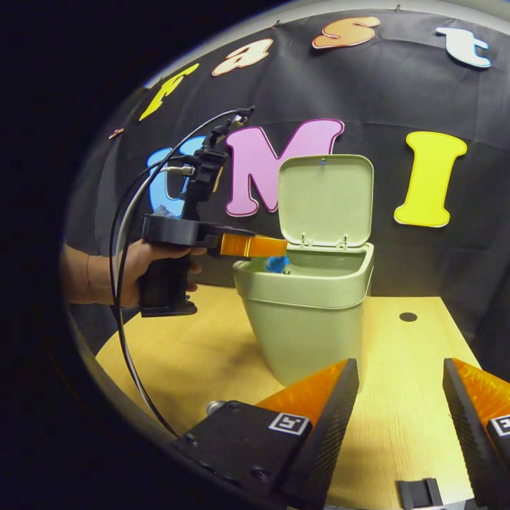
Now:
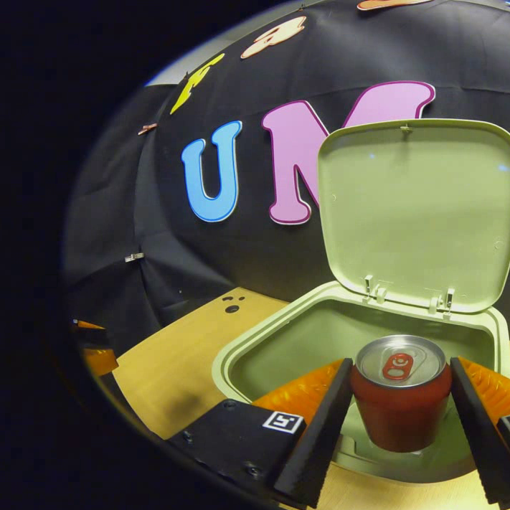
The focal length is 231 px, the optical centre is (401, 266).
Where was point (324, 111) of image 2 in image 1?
[273, 137]
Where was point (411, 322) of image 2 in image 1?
[327, 258]
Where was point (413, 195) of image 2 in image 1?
[326, 189]
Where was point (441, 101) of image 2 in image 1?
[347, 132]
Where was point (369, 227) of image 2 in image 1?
[304, 206]
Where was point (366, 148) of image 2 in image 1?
[304, 167]
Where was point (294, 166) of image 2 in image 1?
[248, 175]
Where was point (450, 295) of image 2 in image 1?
[345, 237]
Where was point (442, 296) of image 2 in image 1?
[341, 239]
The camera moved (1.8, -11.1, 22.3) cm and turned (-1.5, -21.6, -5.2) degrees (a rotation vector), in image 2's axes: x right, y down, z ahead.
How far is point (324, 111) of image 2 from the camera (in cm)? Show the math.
In image 1: (273, 137)
Lens distortion: too large to triangulate
Estimated depth ≈ 29.9 cm
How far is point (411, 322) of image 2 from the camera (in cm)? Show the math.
In image 1: (327, 258)
Lens distortion: too large to triangulate
Estimated depth ≈ 26.0 cm
